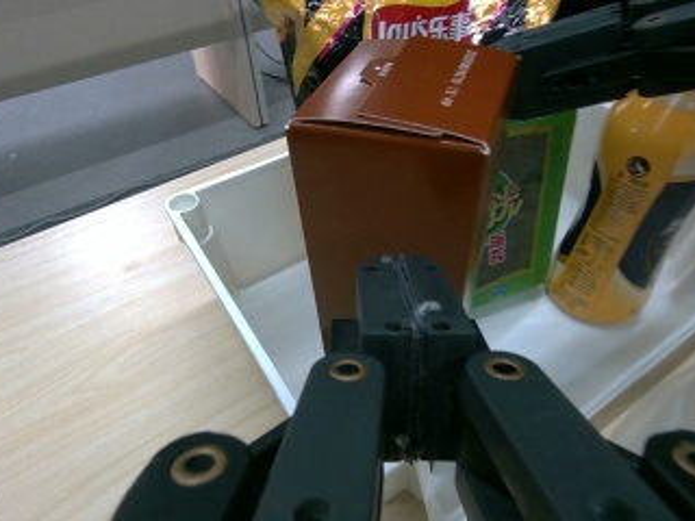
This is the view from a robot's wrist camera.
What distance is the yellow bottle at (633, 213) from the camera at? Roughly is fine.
9in.

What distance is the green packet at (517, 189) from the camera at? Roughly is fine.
10in.

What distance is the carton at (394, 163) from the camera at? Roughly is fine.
5in.

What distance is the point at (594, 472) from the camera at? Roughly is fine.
2in.

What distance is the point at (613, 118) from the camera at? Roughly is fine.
9in.

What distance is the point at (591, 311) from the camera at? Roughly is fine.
11in.

